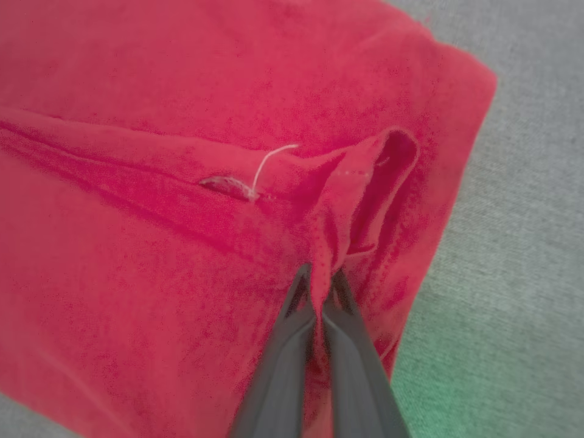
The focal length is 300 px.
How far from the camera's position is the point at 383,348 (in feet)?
0.329

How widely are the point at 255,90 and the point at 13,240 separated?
0.366 feet

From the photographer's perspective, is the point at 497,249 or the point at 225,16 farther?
the point at 225,16

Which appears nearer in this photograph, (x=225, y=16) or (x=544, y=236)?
(x=544, y=236)

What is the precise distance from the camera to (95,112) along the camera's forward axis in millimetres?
129

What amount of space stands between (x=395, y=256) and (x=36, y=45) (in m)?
0.185

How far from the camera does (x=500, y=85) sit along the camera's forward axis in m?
0.129

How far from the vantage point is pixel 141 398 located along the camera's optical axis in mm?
102

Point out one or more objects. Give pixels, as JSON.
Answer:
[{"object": "red hem", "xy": [342, 213]}]

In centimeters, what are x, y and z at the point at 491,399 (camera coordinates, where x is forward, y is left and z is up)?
(9.9, -6.9, -6.3)

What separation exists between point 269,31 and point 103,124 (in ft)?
0.268

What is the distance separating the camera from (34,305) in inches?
4.43

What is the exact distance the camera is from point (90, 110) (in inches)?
5.12

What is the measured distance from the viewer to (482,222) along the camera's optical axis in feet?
0.369

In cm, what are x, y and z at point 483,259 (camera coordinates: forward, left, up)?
(10.9, -7.2, -1.5)

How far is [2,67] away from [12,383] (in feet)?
0.444

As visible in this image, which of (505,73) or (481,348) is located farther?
(505,73)

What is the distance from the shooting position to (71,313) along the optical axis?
111 millimetres
